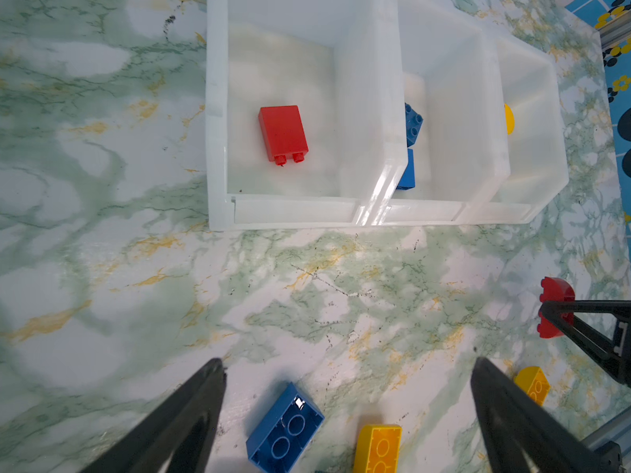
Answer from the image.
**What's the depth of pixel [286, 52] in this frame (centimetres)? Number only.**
23.9

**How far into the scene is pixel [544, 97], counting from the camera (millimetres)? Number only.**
273

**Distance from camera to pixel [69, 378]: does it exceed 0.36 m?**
No.

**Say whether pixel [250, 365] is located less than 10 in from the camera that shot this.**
Yes.

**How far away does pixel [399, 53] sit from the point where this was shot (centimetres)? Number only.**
18.8

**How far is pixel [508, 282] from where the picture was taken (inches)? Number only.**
12.9

